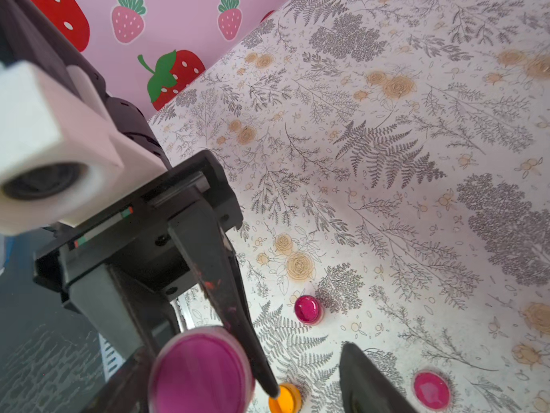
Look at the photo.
### To pass between the magenta cap at column 309, row 310 and the pink disc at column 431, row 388 without going around either, which side of the magenta cap at column 309, row 310 should the fingers skim past, left or right?
Right.

### If the robot collected items in top-down order as shown in the photo, which of the magenta cap at column 309, row 310 or the pink disc would be collected later?
The pink disc.

### If this photo were mirrored by mistake, on which side of the magenta cap at column 309, row 310 would the pink disc appear, right or left?
Left.

